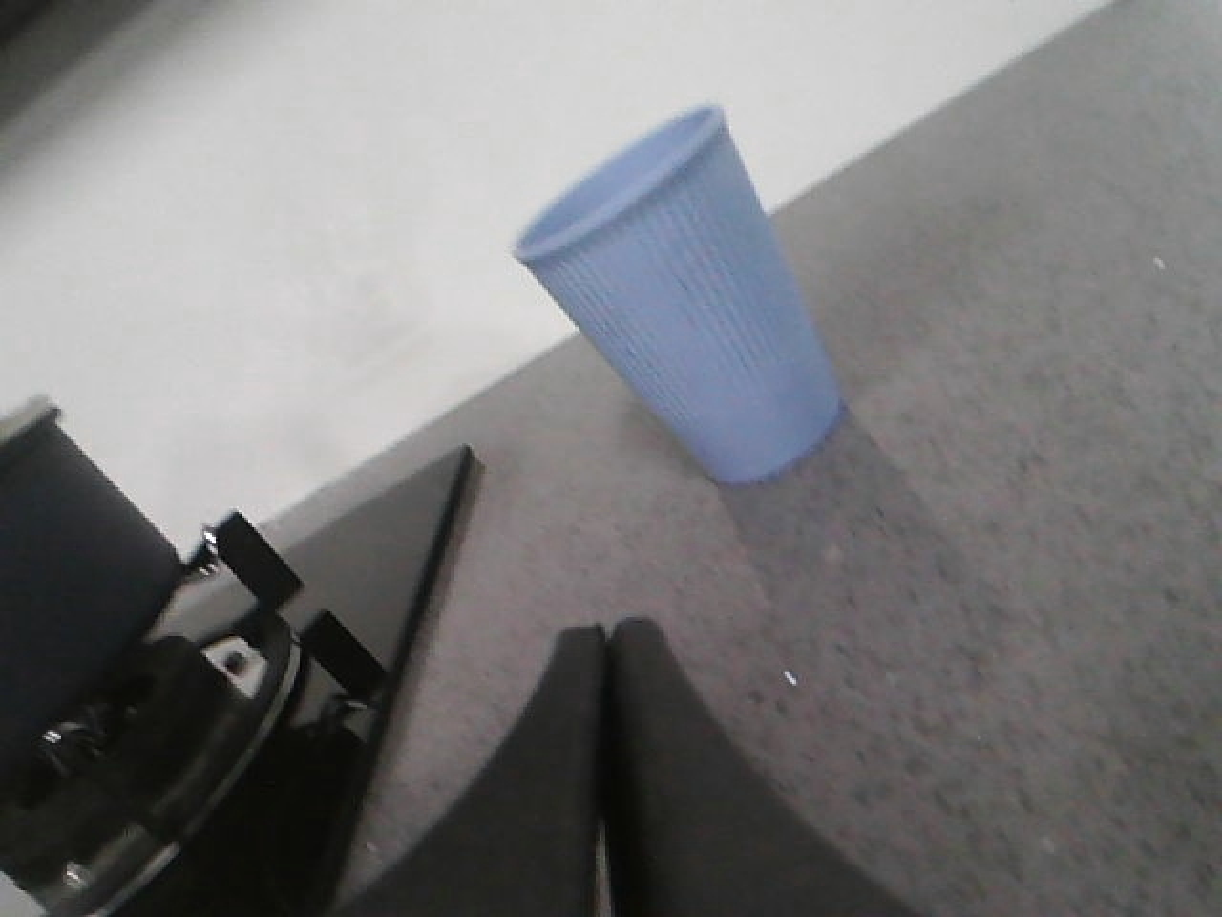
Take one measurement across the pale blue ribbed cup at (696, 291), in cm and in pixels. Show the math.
Actual span ≈ 12.7 cm
Edges: (605, 165), (811, 448)
Span in pixels = √((811 − 605)² + (448 − 165)²) = 350 px
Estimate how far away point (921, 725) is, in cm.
20.7
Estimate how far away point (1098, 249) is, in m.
0.324
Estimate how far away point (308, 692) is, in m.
0.385
